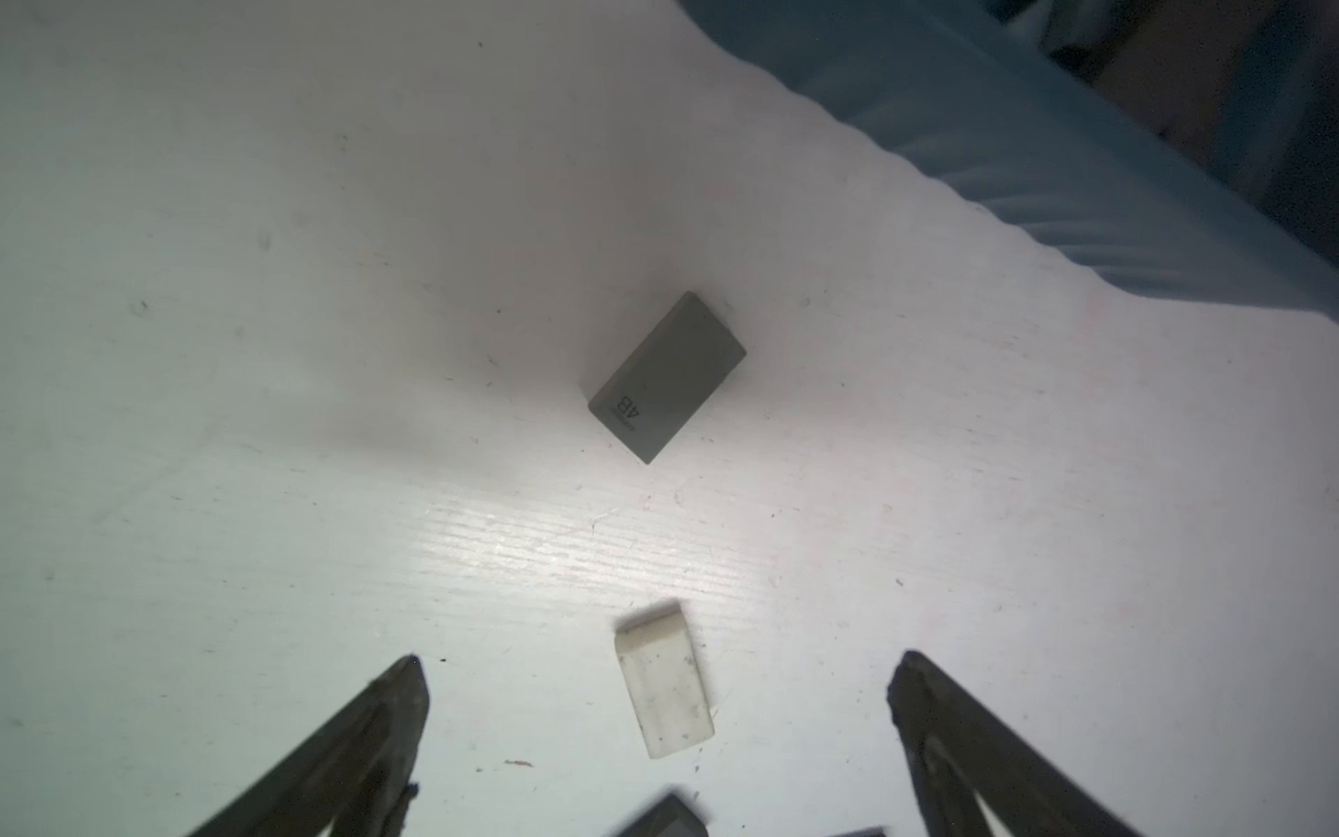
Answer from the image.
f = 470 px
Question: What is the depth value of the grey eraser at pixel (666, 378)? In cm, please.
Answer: Approx. 13.7 cm.

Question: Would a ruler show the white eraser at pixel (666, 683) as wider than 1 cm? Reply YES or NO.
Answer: YES.

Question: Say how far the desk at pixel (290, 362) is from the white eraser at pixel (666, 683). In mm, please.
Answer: Approx. 145 mm.

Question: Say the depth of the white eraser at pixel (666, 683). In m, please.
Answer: Approx. 0.158 m.

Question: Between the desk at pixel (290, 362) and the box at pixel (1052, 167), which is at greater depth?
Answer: The desk.

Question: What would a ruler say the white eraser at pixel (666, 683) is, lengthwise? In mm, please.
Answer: Approx. 48 mm.

